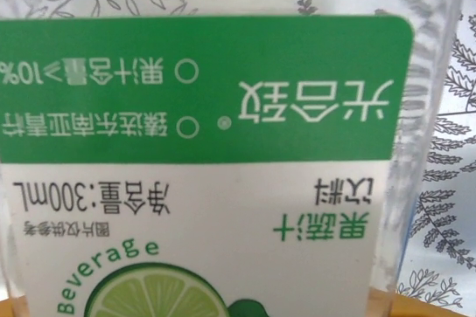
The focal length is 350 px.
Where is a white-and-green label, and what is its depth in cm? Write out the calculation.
Location: (194, 161)
Endpoints: (9, 197), (384, 197)
Apparent span = 384 − 9 = 375 px
Real span ≈ 5.3 cm
Depth = focal length × real span ÷ apparent span = 350 × 5.3 ÷ 375 = 4.9 cm
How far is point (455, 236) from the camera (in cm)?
9.6
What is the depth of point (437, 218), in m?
0.094
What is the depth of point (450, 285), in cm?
10.1
